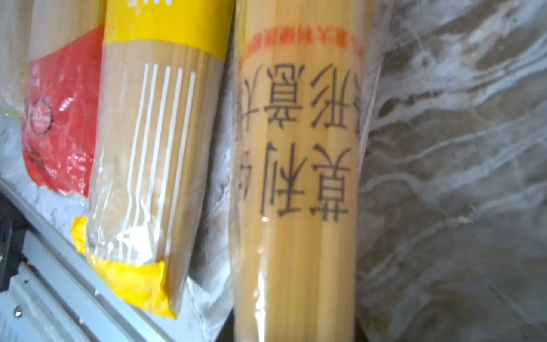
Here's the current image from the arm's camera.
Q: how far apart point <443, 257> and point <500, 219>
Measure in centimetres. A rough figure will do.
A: 2 cm
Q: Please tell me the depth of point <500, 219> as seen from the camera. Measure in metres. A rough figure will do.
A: 0.09 m
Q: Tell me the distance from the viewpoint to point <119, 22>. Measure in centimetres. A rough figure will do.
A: 13 cm
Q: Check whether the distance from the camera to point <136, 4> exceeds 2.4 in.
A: yes
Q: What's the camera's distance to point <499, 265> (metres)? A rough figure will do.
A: 0.09 m
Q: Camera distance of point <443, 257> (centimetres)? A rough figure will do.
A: 9 cm
